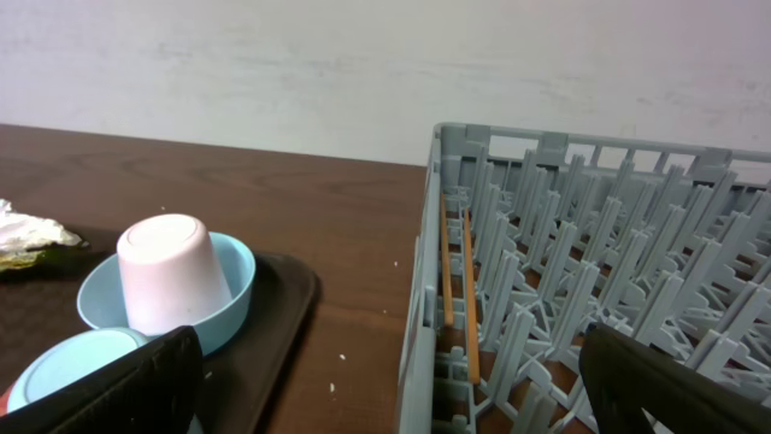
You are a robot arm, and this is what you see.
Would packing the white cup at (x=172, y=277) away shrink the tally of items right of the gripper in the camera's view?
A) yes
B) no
B
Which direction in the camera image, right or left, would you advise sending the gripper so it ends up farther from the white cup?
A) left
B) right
B
